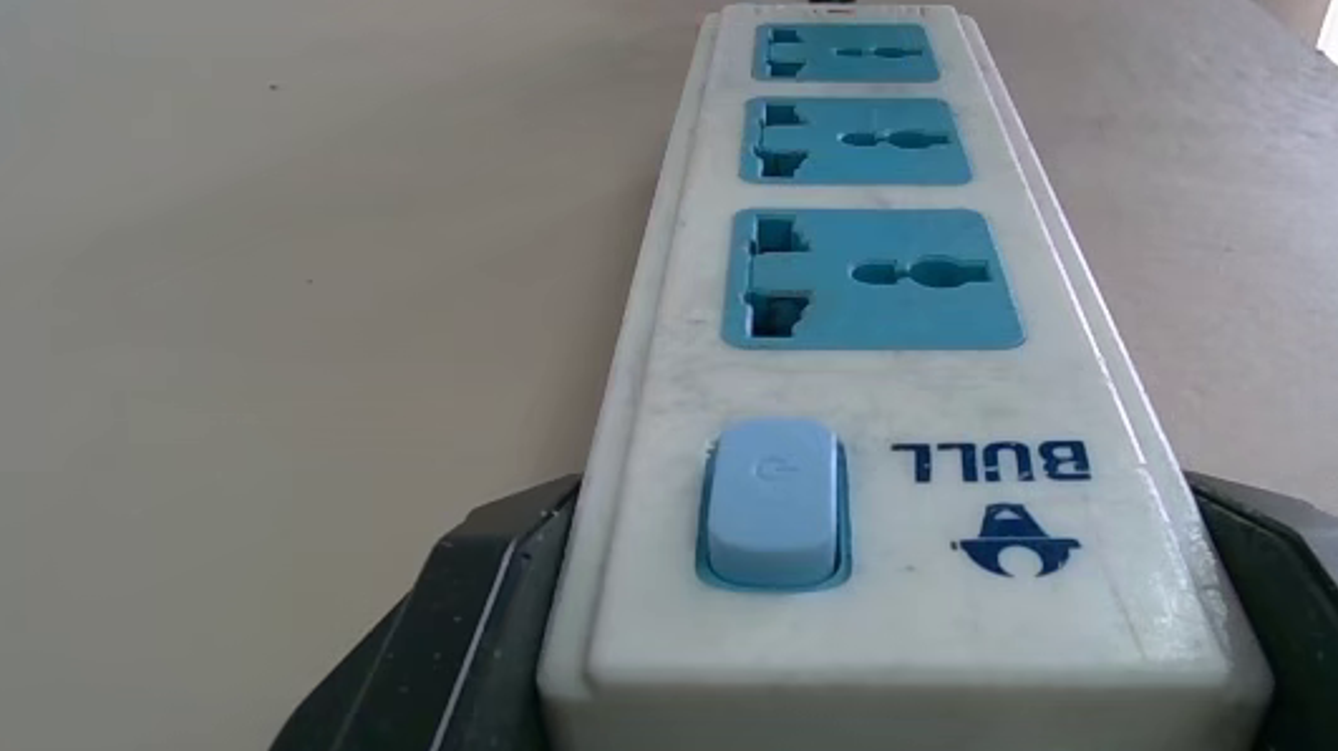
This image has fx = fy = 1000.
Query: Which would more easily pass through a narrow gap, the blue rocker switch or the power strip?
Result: the blue rocker switch
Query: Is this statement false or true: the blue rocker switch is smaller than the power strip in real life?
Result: true
